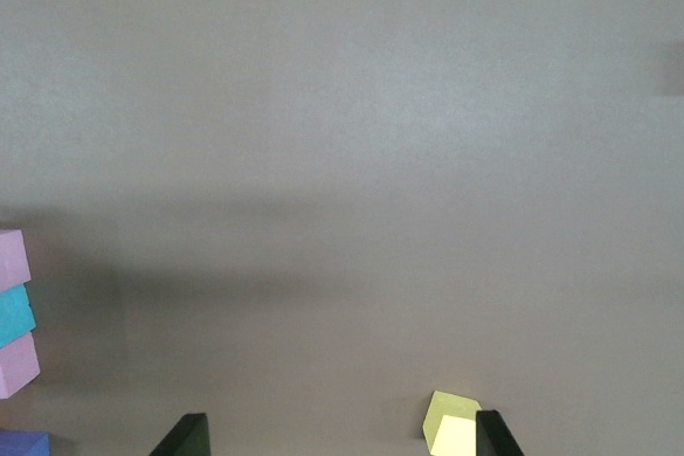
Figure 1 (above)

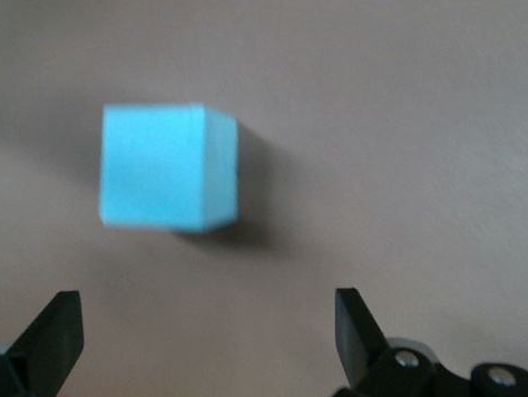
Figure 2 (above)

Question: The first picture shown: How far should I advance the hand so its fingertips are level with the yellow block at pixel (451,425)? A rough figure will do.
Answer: Close to 378 mm.

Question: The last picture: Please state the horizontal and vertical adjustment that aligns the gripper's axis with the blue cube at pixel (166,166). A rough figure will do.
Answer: Just 25 mm left and 39 mm up.

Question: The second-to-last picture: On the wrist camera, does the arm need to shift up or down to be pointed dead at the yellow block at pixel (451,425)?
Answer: It's down.

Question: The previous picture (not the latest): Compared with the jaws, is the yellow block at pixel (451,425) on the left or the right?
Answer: I'd say right.

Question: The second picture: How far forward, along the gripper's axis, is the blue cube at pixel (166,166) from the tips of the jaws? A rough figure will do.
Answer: About 62 mm, forward only.

